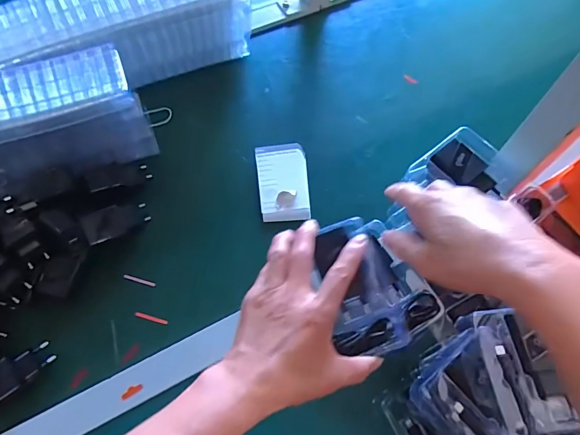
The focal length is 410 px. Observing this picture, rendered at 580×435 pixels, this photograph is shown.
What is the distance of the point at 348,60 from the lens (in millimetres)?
656

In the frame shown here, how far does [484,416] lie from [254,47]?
0.583 meters

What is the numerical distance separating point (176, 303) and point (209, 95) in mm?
320

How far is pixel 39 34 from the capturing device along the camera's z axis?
0.480 m

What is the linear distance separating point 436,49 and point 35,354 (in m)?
0.677

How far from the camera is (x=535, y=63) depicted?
1.797 feet

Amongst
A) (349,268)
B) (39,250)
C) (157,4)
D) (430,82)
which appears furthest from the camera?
(430,82)

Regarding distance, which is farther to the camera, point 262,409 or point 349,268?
point 349,268

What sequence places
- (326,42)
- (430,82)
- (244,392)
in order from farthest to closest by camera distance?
(326,42)
(430,82)
(244,392)

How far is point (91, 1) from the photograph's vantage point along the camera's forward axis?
1.641 ft

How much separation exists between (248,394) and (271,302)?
7.0 cm

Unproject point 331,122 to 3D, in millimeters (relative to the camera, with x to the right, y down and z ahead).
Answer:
(62, -140, 602)

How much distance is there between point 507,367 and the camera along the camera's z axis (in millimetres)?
313

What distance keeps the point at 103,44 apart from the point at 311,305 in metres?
0.410

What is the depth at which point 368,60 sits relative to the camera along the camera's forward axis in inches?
25.73

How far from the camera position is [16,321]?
0.449 m

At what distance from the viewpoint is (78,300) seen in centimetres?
46.5

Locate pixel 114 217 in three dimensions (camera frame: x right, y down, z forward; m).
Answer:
(-0.213, 0.000, 0.494)

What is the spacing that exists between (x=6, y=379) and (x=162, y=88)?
425 mm

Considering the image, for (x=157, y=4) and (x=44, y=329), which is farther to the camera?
(x=157, y=4)

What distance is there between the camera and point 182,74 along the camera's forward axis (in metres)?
0.618

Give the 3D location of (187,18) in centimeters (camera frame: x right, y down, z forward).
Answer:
(-13.7, -26.4, 53.9)
